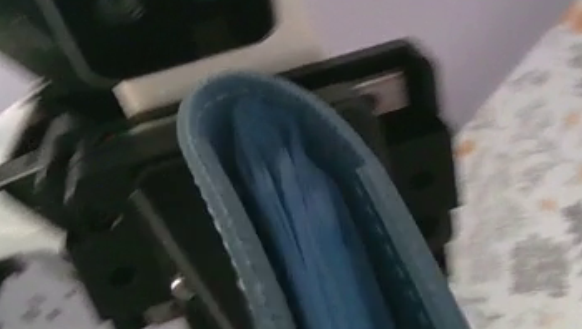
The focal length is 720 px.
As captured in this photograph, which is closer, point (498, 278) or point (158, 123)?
point (158, 123)

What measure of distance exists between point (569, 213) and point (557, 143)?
0.07 metres

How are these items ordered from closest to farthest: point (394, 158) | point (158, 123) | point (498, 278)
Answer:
point (158, 123)
point (394, 158)
point (498, 278)

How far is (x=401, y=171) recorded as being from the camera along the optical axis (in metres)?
0.19

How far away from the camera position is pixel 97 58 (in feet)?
0.48

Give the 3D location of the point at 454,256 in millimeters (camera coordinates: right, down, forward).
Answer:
(152, 85, 654)

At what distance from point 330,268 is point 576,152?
54.6 centimetres

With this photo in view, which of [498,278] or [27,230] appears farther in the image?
[498,278]

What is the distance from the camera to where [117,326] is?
198mm

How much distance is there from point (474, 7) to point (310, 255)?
2.247 ft

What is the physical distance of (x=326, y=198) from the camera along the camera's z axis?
0.08 metres

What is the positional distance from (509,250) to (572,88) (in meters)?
0.15

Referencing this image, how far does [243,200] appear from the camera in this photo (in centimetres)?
8.6

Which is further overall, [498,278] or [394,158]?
[498,278]

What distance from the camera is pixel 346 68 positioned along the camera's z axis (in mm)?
182

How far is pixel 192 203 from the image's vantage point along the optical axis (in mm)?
150

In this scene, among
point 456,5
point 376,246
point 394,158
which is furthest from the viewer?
point 456,5

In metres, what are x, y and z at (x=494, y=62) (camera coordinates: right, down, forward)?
(0.221, -0.111, 0.753)

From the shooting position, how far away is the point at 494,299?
584mm

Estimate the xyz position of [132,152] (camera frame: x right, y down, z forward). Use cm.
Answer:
(-3.5, -0.3, 16.4)

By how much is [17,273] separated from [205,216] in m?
0.37

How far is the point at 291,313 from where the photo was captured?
0.07 metres
